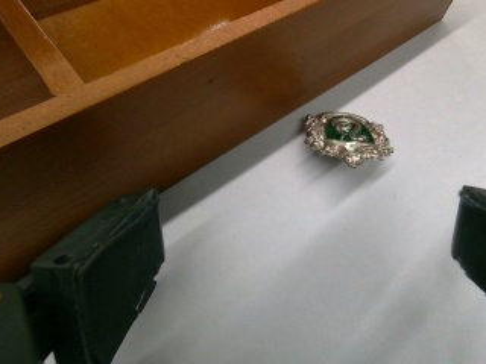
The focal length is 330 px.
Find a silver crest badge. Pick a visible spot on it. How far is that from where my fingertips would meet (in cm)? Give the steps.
Where the fingertips would meet: at (303, 201), depth: about 11.2 cm
Silver crest badge: at (348, 138), depth: about 12.5 cm
Forward = object depth - fingertip depth = 12.5 - 11.2 = 1.3 cm
Right of the fingertips: about 1.8 cm
Down from the fingertips: about -2.3 cm
Total distance = sqrt(forward^2 + right^2 + down^2) = sqrt(1.3^2 + 1.8^2 + (-2.3)^2) = 3.2 cm
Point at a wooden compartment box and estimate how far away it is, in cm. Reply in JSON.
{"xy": [111, 90], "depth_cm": 7.7}
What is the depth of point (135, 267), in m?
0.073
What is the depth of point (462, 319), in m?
0.106
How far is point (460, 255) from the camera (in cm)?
8.6
